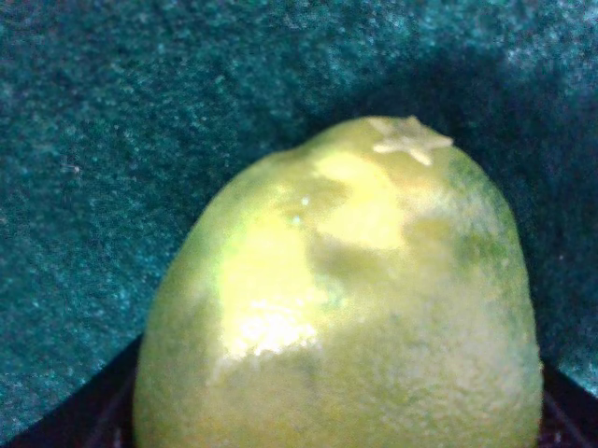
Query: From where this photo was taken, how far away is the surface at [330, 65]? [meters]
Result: It's 0.103 m away.
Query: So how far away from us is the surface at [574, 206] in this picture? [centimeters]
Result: The surface at [574, 206] sits about 11.2 cm away.
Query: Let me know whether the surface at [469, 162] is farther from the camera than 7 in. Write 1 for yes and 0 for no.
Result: 0
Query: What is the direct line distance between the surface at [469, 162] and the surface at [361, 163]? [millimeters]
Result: About 19 mm.
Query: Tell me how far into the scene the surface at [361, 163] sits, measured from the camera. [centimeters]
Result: Looks like 7.5 cm.
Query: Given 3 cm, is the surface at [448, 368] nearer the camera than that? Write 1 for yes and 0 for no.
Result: 0
